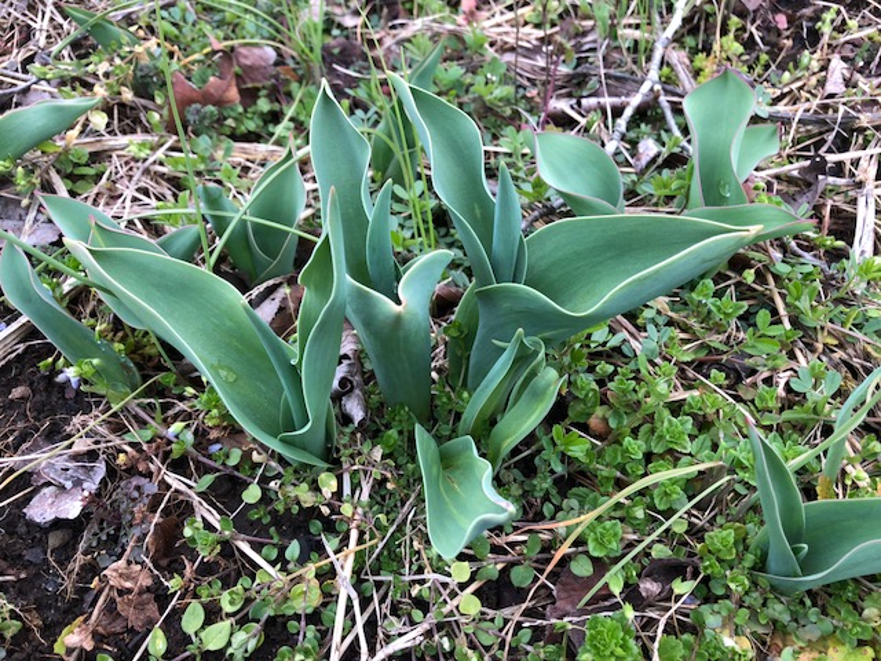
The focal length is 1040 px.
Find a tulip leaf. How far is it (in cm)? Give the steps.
Location: (610, 271)
Endpoints: (467, 329), (778, 208)
Size in pixels = √((778 - 467)² + (329 - 208)²) = 334 px
True size ≈ 14.2 cm
Depth = focal length · true size / size in pixels = 1040 · 14.2 / 334 = 44.2 cm
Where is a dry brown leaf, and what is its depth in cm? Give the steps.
Location: (211, 90)
Endpoints: (170, 113), (234, 76)
Size in pixels = √((234 - 170)² + (113 - 76)²) = 74 px
True size ≈ 4.8 cm
Depth = focal length · true size / size in pixels = 1040 · 4.8 / 74 = 67.5 cm
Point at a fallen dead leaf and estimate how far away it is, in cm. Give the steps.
Location: (350, 380)
Endpoints: (346, 327), (357, 427)
Size in pixels = √((357 - 346)² + (427 - 327)²) = 101 px
True size ≈ 5.1 cm
Depth = focal length · true size / size in pixels = 1040 · 5.1 / 101 = 52.5 cm
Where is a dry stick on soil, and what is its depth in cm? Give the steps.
Location: (866, 210)
Endpoints: (862, 260), (876, 138)
Size in pixels = √((876 - 862)² + (260 - 138)²) = 123 px
True size ≈ 7.2 cm
Depth = focal length · true size / size in pixels = 1040 · 7.2 / 123 = 60.9 cm
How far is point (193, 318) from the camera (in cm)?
45.1
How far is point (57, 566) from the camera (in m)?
0.492
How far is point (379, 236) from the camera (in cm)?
45.2
